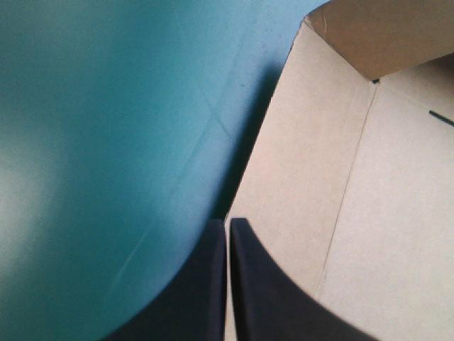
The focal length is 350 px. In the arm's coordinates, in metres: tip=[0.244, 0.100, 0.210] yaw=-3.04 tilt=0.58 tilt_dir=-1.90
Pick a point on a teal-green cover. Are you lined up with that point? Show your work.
Teal-green cover: pixel (130, 97)
Spot straight below the gripper: (173, 226)
Error right in the picture ≈ -0.033 m
Error up in the picture ≈ 0.098 m
Picture right, in the arm's axes = (cos(yaw), sin(yaw)) = (cos(-3.04), sin(-3.04)) = (-0.995, -0.101)
Picture up, in the arm's axes = (-sin(yaw), cos(yaw)) = (0.101, -0.995)
Move = error right · picture right + error up · picture up = -0.033 · (-0.995, -0.101) + 0.098 · (0.101, -0.995) = (0.043, -0.094) m
Target = tip + move = (0.244, 0.100) + (0.043, -0.094) = (0.287, 0.006) m
Length of the move = √(0.043² + (-0.094)²) = 0.103 m
Lined up (within 0.02 m)? 0.103 ≥ 0.02, so no
